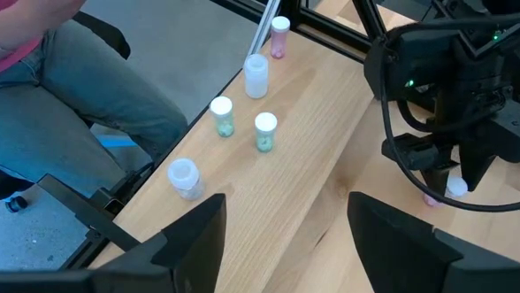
finger-to-pinkish bottle located at (457, 188) gap	34.3 centimetres.
